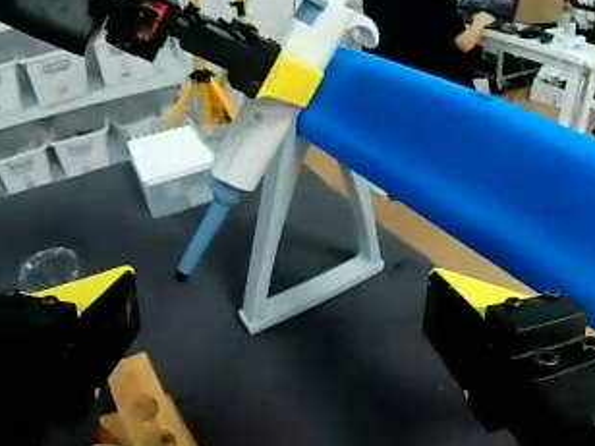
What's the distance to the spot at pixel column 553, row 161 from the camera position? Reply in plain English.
That's 0.143 metres.
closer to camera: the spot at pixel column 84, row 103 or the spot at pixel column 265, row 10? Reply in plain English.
The spot at pixel column 84, row 103 is closest.
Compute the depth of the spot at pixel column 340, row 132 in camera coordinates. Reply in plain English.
The depth is 0.251 metres.
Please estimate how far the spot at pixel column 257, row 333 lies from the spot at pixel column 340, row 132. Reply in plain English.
roughly 0.230 metres
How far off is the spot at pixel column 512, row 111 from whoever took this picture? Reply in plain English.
Somewhere near 0.159 metres.
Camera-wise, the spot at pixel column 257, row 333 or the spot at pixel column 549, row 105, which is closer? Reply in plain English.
The closer one is the spot at pixel column 257, row 333.
